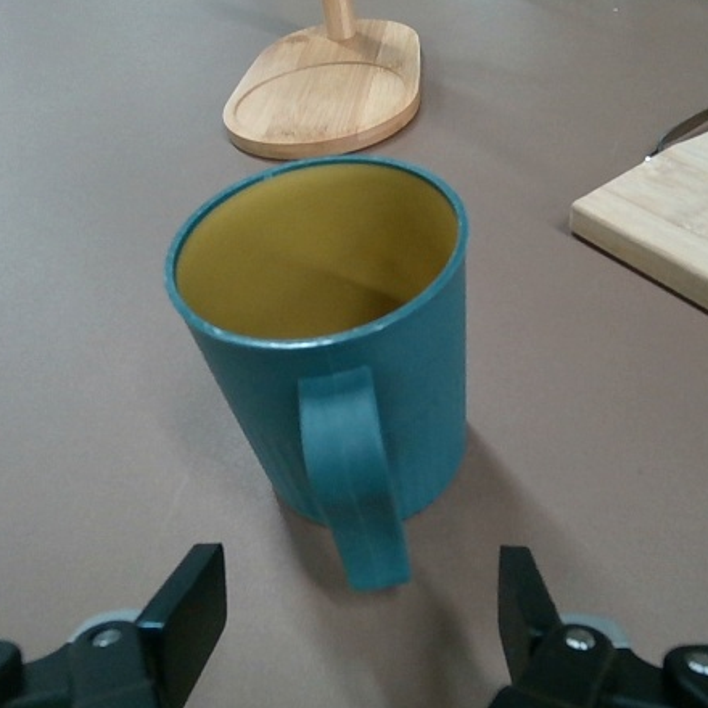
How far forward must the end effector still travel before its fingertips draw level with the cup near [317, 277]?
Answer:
0.07 metres along the approach axis.
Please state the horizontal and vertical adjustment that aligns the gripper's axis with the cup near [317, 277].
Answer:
The gripper should go 0.02 metres left and 0.09 metres up.
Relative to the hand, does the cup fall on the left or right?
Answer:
It's left for the cup.
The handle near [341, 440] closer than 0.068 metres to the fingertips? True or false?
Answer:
True.
